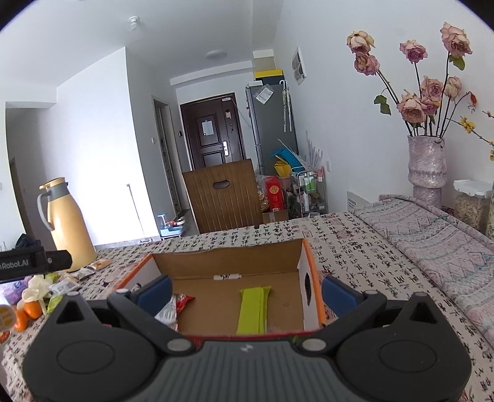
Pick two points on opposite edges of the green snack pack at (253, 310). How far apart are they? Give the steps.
Real span ~ 4.0 cm
Opposite edges: (240, 309), (267, 312)
Apparent span = sqrt((267 - 240)**2 + (312 - 309)**2) = 27 px
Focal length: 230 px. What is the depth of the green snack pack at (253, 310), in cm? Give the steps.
Distance from the camera = focal length * real span / apparent span = 230 * 4.0 / 27 = 34.1 cm
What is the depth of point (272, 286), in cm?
40.1
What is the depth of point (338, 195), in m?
1.688
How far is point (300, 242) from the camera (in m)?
0.412
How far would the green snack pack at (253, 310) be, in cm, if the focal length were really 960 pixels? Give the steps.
Distance from the camera = focal length * real span / apparent span = 960 * 4.0 / 27 = 142.2 cm
